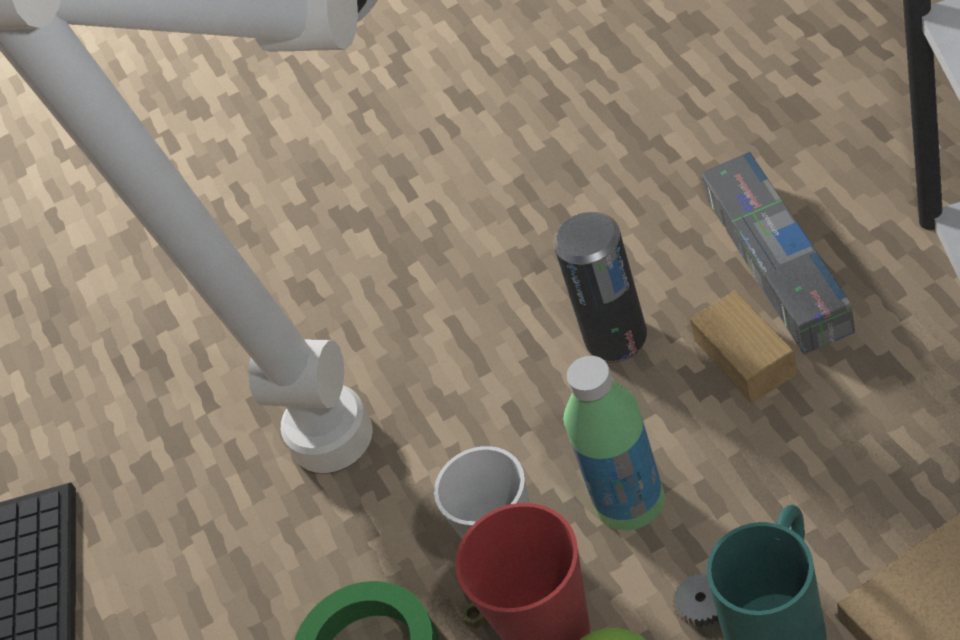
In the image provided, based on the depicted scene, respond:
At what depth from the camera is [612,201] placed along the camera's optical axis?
1526 mm

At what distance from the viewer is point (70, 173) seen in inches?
68.16

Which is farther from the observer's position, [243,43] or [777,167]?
[243,43]

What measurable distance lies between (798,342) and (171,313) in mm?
575

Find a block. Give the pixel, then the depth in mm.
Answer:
[743,346], 1350 mm

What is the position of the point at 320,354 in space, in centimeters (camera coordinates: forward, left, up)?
(133.5, 12.4, -2.7)

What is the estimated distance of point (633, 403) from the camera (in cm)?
123.2

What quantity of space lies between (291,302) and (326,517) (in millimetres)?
241

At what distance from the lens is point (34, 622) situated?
1371mm

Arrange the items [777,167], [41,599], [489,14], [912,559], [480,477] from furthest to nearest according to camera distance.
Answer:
[489,14] → [777,167] → [41,599] → [480,477] → [912,559]

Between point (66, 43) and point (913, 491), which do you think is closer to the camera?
point (66, 43)

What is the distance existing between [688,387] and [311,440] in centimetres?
30.8

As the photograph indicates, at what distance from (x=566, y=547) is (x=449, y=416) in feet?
0.77

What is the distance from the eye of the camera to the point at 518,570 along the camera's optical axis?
1.26 m

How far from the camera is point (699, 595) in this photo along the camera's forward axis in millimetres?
1256

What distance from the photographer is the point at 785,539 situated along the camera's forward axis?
1172 mm

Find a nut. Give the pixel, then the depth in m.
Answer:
(475, 621), 1.283 m

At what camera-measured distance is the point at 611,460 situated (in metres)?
1.24

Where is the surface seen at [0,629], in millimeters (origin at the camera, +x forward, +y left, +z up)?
(1375, 385, -248)
